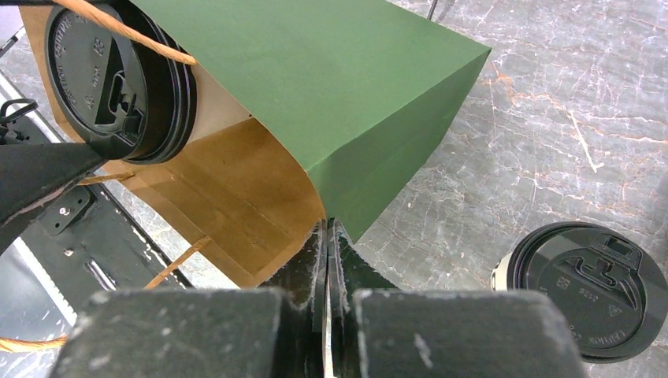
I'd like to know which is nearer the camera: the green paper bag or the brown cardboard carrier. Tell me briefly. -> The green paper bag is closer.
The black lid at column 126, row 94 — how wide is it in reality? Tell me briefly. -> 0.084 m, roughly.
